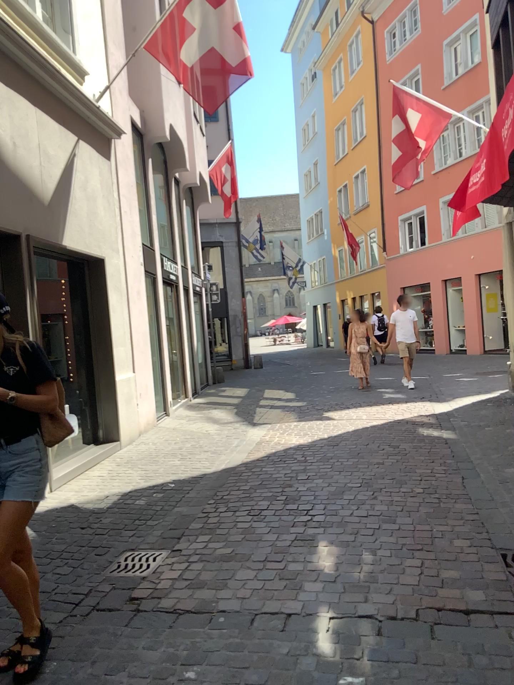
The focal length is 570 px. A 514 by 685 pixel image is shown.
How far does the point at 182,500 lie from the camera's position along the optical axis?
470 centimetres

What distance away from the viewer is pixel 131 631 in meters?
2.71

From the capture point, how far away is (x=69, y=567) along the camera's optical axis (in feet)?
11.5

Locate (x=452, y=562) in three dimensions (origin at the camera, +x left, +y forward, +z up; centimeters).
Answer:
(-111, 324, -126)

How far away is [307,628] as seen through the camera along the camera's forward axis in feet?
8.47

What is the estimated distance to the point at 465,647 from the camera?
2.37m

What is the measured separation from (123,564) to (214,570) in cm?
60

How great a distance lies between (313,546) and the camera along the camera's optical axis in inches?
139

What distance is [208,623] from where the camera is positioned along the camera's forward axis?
107 inches

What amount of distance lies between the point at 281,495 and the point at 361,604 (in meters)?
1.85

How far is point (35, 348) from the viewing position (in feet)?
8.46

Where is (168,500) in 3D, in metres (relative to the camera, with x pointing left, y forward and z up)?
(0.74, 4.72, -1.33)

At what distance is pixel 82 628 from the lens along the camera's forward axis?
110 inches

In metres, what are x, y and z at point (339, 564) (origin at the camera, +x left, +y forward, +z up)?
(-0.47, 3.24, -1.28)
